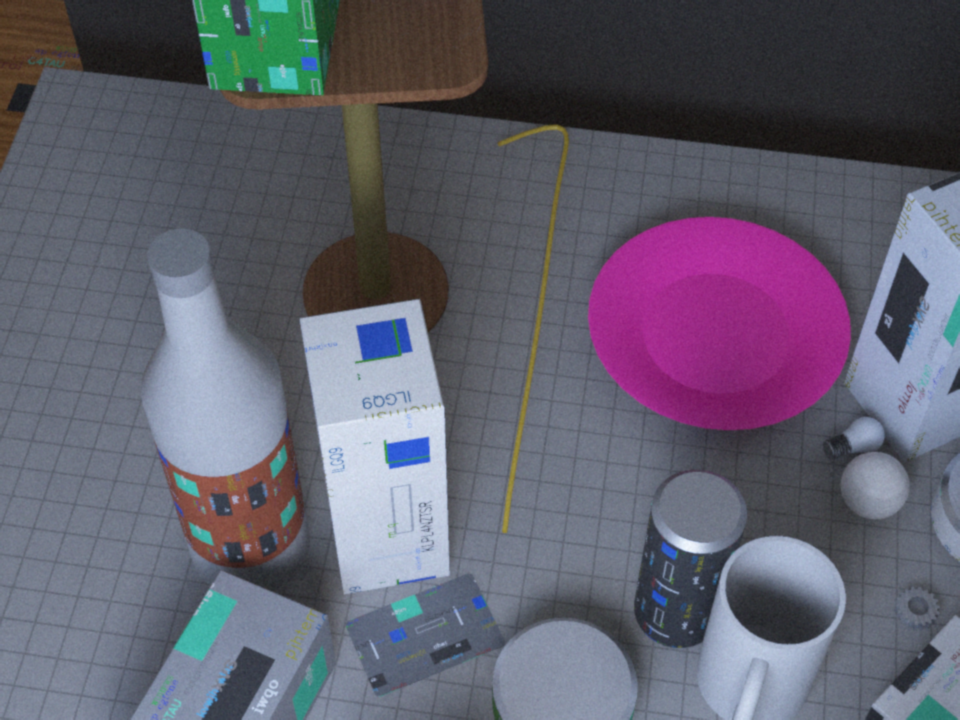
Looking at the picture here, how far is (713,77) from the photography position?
1289 millimetres

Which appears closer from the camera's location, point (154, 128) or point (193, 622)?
point (193, 622)

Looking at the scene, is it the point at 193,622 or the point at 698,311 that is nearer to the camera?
the point at 193,622

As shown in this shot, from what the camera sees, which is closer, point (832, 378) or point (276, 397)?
point (276, 397)

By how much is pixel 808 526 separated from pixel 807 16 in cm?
40.5

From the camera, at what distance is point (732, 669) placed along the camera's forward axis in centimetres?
92.2

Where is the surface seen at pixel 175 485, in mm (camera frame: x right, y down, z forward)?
(-173, 71, 925)

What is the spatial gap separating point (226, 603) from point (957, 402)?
18.64 inches

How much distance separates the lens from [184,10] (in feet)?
4.324

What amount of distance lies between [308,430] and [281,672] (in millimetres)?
216

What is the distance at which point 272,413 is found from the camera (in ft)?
2.897

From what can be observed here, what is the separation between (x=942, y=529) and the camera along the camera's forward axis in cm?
102.9

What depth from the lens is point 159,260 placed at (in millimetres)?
790

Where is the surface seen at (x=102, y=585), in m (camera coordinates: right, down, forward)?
(-0.237, 0.142, 1.025)

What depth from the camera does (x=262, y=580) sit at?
39.60 inches

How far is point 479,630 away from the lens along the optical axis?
100.7 centimetres

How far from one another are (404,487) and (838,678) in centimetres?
29.4
